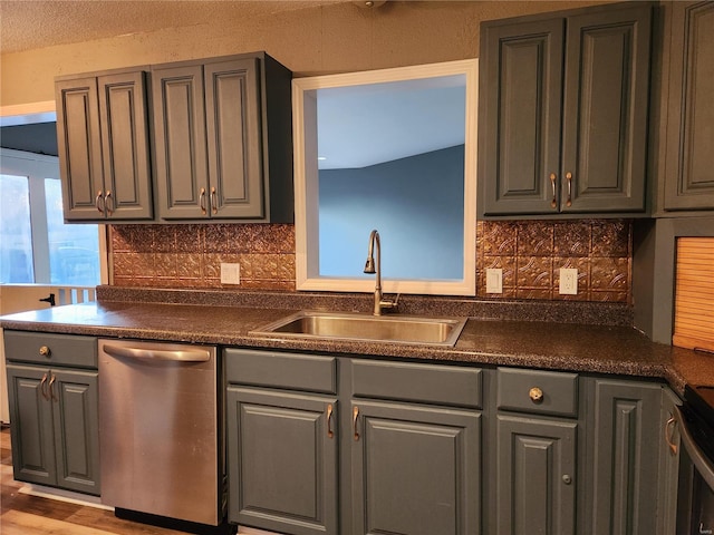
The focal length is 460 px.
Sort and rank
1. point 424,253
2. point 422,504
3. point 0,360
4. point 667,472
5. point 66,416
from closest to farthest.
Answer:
point 667,472 → point 422,504 → point 66,416 → point 0,360 → point 424,253

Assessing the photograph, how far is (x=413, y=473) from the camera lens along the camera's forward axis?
65.9 inches

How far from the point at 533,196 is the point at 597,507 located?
111 cm

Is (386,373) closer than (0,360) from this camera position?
Yes

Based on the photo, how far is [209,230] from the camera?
103 inches

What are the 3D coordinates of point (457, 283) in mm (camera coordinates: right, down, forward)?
(489, 78, 2232)

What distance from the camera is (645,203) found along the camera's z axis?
1.67 meters

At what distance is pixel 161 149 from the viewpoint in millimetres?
2264

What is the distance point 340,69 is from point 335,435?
1744mm

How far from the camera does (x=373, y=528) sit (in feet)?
5.74

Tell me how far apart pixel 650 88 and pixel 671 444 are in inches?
47.3

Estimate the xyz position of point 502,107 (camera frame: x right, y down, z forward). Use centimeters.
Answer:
(57, -63, 180)

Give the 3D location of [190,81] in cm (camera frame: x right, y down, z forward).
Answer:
(-79, -88, 218)

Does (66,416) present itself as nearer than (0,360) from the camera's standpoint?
Yes

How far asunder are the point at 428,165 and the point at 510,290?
4.92 metres

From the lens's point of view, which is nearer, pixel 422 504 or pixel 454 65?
pixel 422 504

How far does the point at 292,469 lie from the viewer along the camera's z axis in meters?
1.82

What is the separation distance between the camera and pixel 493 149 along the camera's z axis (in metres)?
1.82

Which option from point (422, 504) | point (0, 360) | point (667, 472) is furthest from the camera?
point (0, 360)

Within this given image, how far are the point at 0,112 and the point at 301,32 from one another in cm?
210

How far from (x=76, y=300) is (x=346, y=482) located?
91.7 inches

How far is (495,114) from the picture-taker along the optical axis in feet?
5.91

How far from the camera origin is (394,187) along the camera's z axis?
7109mm
